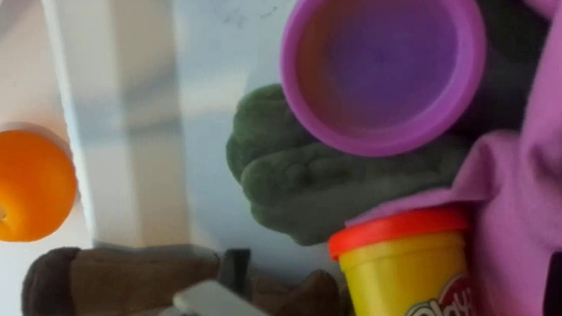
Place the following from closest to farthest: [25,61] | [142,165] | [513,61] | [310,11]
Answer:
[310,11], [513,61], [142,165], [25,61]

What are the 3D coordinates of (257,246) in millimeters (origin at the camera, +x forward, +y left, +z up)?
(235, 10, -38)

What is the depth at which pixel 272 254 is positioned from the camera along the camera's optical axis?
0.24 meters

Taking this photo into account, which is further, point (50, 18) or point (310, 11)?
point (50, 18)

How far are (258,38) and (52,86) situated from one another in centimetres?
22.3

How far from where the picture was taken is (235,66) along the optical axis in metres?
0.20

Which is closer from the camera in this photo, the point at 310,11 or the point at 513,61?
the point at 310,11

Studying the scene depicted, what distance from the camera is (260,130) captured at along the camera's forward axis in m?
0.19

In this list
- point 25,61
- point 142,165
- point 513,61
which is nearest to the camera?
point 513,61

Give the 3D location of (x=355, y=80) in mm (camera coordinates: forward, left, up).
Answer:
(148, -20, 20)

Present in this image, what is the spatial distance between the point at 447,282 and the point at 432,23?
8.0cm

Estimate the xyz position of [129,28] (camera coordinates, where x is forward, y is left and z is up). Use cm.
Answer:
(19.1, 5.1, 4.4)

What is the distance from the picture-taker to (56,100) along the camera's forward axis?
0.37 meters

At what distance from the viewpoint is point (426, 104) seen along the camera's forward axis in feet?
0.48

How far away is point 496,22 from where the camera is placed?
0.15 m

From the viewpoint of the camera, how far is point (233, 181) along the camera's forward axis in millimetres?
221

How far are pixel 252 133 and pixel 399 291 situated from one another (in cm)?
7.2

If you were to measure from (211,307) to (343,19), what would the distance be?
0.08 meters

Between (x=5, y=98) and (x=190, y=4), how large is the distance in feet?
0.79

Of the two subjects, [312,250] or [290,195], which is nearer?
[290,195]

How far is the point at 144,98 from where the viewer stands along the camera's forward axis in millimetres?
204

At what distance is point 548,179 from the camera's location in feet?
0.47

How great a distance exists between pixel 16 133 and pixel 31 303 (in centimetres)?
19.6
